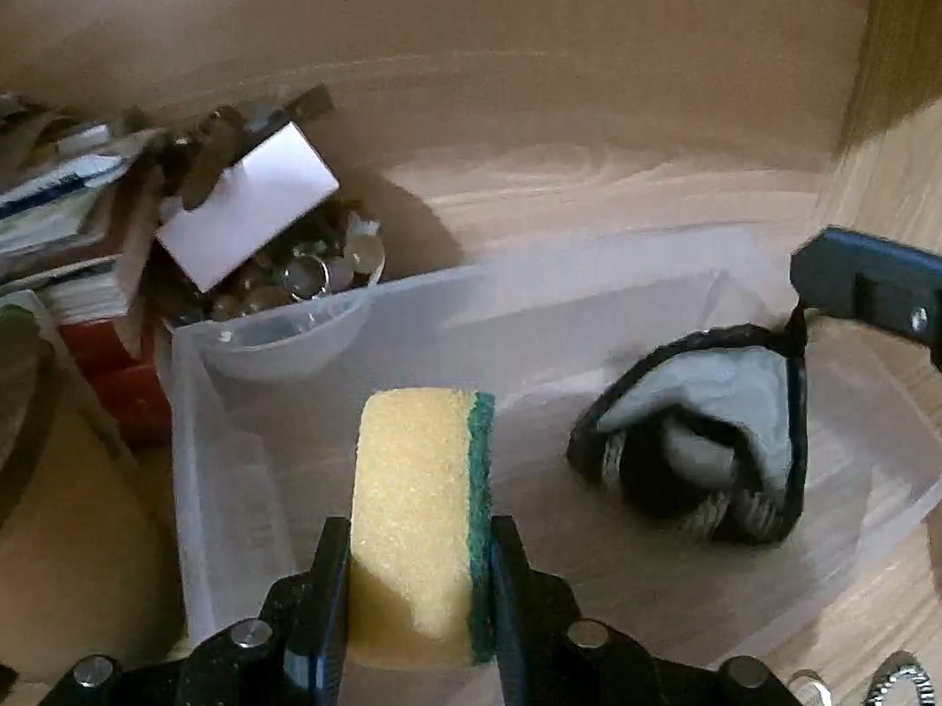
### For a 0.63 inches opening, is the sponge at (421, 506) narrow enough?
no

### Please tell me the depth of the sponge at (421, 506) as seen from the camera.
Depth: 10.4 centimeters.

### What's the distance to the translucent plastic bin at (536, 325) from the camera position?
Its depth is about 22.0 centimeters.

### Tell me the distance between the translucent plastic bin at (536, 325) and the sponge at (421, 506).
About 13.6 centimeters, straight-line.

